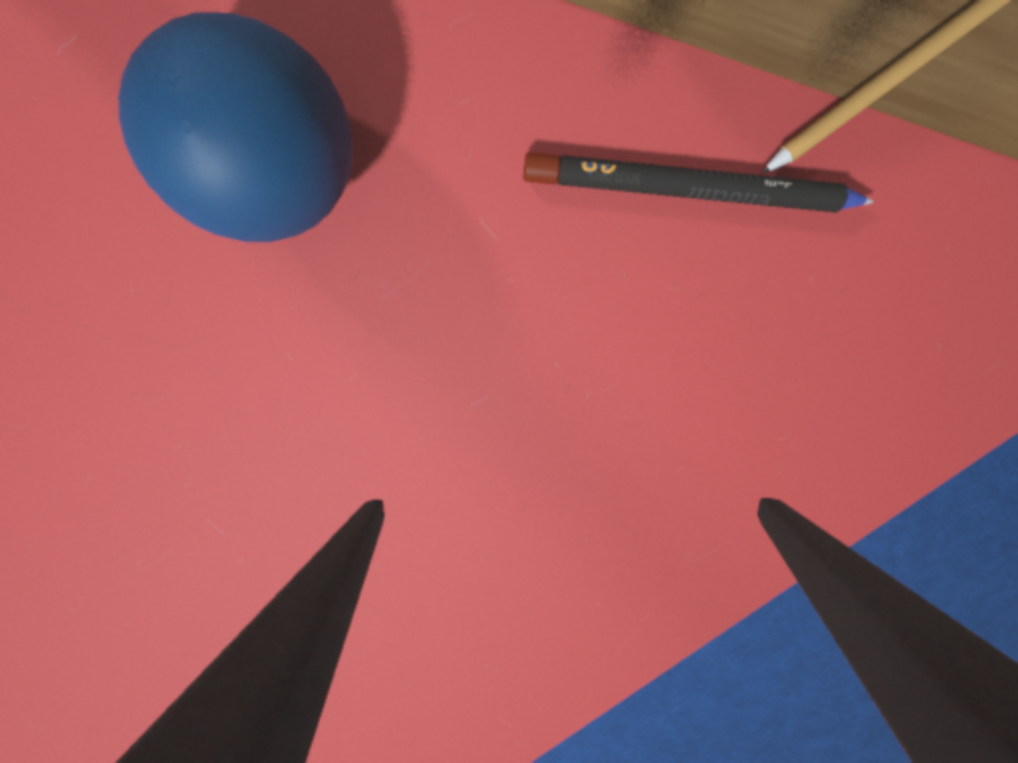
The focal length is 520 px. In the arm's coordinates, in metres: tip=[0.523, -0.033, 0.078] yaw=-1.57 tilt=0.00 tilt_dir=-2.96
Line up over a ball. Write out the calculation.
Ball: at (236, 126)
Going straight down, the gripper lands at: (534, 309)
Offset right in the picture ≈ -0.083 m
Offset up in the picture ≈ 0.067 m
Picture right, in the arm's axes = (cos(yaw), sin(yaw)) = (cos(-1.57), sin(-1.57)) = (0.001, -1.000)
Picture up, in the arm's axes = (-sin(yaw), cos(yaw)) = (1.000, 0.001)
Move = offset right × picture right + offset up × picture up = -0.083 × (0.001, -1.000) + 0.067 × (1.000, 0.001) = (0.067, 0.083) m
New position = tip + move = (0.523, -0.033) + (0.067, 0.083) = (0.590, 0.050) m
Length of the move = √(0.067² + 0.083²) = 0.107 m
Already lined up (within 0.02 m)? 0.107 ≥ 0.02, so no
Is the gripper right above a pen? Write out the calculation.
Pen: at (689, 183)
Going straight down, the gripper lands at: (534, 309)
Offset right in the picture ≈ 0.058 m
Offset up in the picture ≈ 0.051 m
Picture right, in the arm's axes = (cos(yaw), sin(yaw)) = (cos(-1.57), sin(-1.57)) = (0.001, -1.000)
Picture up, in the arm's axes = (-sin(yaw), cos(yaw)) = (1.000, 0.001)
Move = offset right × picture right + offset up × picture up = 0.058 × (0.001, -1.000) + 0.051 × (1.000, 0.001) = (0.051, -0.058) m
New position = tip + move = (0.523, -0.033) + (0.051, -0.058) = (0.574, -0.091) m
Length of the move = √(0.051² + (-0.058)²) = 0.077 m
Lined up (within 0.02 m)? 0.077 ≥ 0.02, so no
